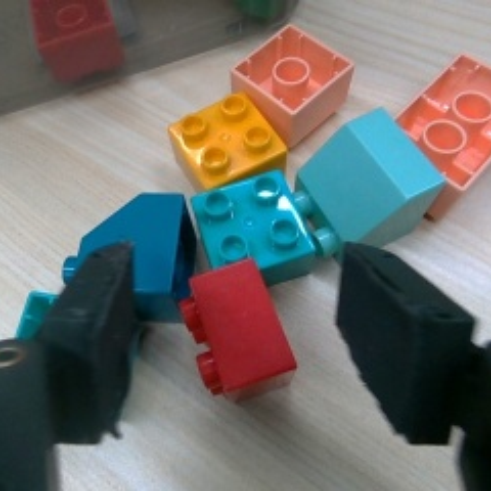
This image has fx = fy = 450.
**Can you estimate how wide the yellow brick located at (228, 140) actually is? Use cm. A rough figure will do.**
roughly 3 centimetres

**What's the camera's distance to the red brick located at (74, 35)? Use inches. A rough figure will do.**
roughly 7 inches

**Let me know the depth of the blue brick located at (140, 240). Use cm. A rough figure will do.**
roughly 13 centimetres

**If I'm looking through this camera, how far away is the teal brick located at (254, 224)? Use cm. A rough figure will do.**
roughly 14 centimetres

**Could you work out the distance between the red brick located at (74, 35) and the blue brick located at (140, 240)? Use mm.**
roughly 92 millimetres

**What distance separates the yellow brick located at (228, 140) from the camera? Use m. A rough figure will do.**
roughly 0.16 metres

